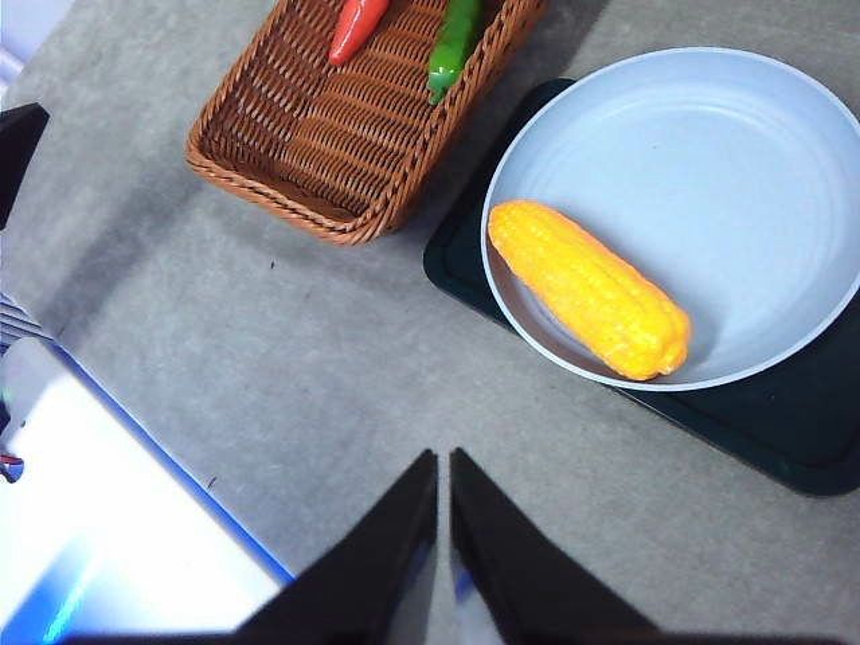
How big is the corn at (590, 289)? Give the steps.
True size ~ 13.3 cm
Edges: (494, 207), (679, 365)
Apparent size = sqrt((679 - 494)**2 + (365 - 207)**2) = 243 px
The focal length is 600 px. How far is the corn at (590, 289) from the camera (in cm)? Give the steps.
Distance = focal length * true size / apparent size = 600 * 13.3 / 243 = 32.8 cm
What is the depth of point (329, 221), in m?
0.362
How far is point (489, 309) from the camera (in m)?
0.367
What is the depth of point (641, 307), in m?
0.294
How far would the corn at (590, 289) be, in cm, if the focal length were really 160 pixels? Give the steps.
Distance = focal length * true size / apparent size = 160 * 13.3 / 243 = 8.8 cm
